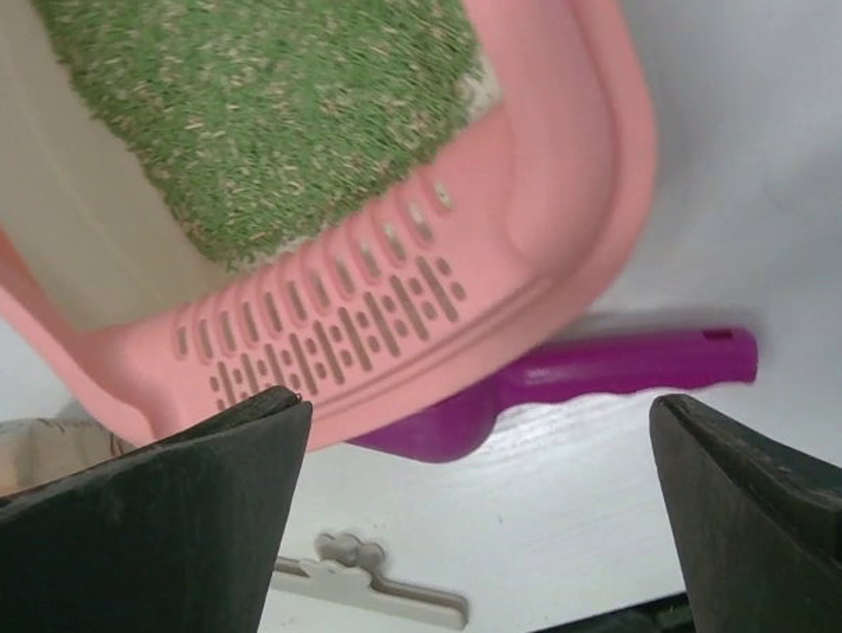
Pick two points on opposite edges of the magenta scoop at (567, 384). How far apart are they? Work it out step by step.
Real size ≈ 18.2 cm
Opposite edges: (353, 441), (752, 336)
Size in pixels = √((752 - 353)² + (441 - 336)²) = 413 px
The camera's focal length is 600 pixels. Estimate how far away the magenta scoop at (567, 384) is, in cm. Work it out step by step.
Distance = focal length × real size / size in pixels = 600 × 18.2 / 413 = 26.4 cm
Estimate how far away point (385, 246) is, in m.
0.211
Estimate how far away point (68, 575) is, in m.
0.065
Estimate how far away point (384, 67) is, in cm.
27.4
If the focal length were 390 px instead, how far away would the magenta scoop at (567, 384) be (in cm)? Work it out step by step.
Distance = focal length × real size / size in pixels = 390 × 18.2 / 413 = 17.2 cm
